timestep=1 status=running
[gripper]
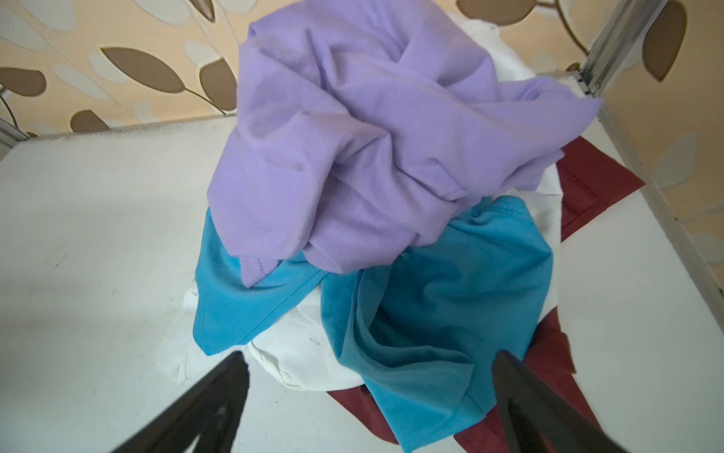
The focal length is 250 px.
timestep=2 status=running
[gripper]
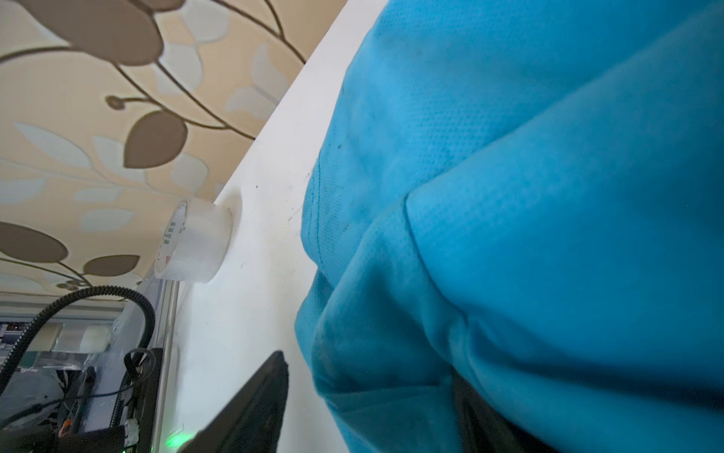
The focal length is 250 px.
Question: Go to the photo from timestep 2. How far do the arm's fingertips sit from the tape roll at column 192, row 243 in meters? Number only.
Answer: 0.255

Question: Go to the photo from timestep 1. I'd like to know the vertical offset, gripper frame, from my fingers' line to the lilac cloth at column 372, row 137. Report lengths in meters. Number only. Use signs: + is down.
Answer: -0.066

